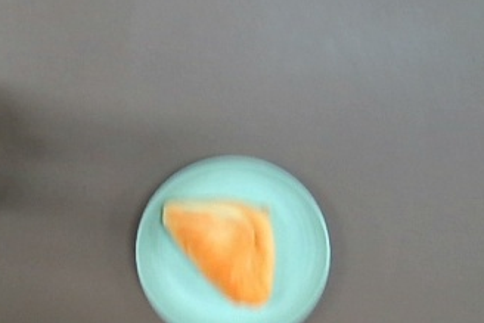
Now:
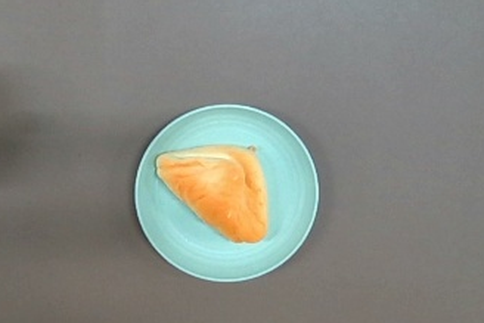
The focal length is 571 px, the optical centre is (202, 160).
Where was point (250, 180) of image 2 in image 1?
[258, 241]
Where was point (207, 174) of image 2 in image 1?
[215, 229]
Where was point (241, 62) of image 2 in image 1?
[266, 116]
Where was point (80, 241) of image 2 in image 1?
[72, 278]
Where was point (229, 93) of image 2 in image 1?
[249, 146]
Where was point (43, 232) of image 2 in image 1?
[35, 263]
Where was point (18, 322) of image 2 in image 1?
out of view
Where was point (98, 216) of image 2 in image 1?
[94, 254]
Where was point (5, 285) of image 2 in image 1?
out of view
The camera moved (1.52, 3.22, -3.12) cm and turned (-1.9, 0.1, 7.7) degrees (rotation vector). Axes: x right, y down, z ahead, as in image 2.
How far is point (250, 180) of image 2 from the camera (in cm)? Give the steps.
Same point in image 1: (258, 241)
Lens distortion: small
Corrected for the turn = (258, 241) rotated by (1.9, -0.1, -7.7) degrees = (266, 214)
Shift in y = 214 - 180 = 34 px
Pixels from centre = 214 - 160 = 54 px
Depth = (focal length * move down - pixels from centre * move ahead) / shift = (571 * 3.22 - 54 * (-3.12)) / 34 = (1838.62 - (-168.48)) / 34 = 2007.1 / 34 = 59.0 cm
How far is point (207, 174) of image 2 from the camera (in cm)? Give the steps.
Same point in image 1: (215, 229)
Lens distortion: small
Corrected for the turn = (215, 229) rotated by (1.9, -0.1, -7.7) degrees = (222, 208)
Shift in y = 208 - 174 = 34 px
Pixels from centre = 208 - 160 = 48 px
Depth = (focal length * move down - pixels from centre * move ahead) / shift = (571 * 3.22 - 48 * (-3.12)) / 34 = (1838.62 - (-149.76)) / 34 = 1988.38 / 34 = 58.5 cm
